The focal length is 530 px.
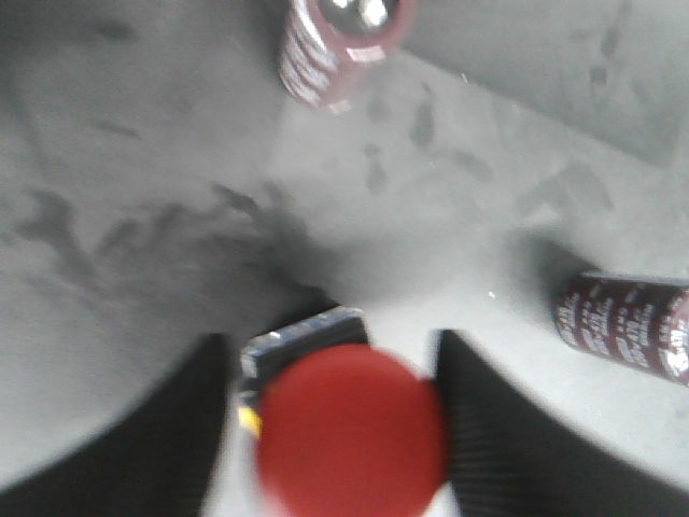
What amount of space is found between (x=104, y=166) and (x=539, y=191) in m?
0.151

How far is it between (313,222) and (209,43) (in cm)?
6.9

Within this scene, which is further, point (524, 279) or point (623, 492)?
point (524, 279)

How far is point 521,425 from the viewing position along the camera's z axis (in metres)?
0.080

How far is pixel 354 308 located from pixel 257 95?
8.0cm

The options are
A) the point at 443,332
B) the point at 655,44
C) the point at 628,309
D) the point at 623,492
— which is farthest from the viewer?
the point at 655,44

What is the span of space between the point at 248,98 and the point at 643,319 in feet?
0.450

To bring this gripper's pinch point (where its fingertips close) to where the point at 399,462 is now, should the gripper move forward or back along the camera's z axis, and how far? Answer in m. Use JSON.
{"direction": "back", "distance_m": 0.019}

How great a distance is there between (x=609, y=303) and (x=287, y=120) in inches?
4.63

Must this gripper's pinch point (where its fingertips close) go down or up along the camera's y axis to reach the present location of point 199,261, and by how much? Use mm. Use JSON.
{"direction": "up", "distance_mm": 21}

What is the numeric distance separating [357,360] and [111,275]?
0.327 feet

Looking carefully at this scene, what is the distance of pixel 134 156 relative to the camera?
0.172 meters

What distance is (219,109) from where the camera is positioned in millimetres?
177

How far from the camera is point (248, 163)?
17.8cm

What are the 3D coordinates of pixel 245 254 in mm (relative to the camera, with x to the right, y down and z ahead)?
(-29, 7, 177)

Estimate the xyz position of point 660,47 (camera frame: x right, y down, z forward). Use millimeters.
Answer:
(127, -72, 208)

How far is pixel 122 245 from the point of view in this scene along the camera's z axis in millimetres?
170

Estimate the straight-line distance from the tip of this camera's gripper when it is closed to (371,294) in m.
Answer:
0.066

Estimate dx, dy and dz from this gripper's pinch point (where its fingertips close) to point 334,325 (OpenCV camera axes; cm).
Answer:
(0.0, -0.6, 1.9)

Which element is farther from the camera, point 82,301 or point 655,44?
point 655,44

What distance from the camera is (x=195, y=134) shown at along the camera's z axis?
0.576ft

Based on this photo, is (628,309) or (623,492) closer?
(623,492)

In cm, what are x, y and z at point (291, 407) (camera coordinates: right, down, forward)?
(-0.8, 3.3, 10.0)

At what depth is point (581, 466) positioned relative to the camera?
6.9cm

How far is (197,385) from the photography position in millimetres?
91

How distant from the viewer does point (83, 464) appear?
69 millimetres

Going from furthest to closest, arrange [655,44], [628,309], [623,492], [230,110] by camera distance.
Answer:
[655,44] → [230,110] → [628,309] → [623,492]
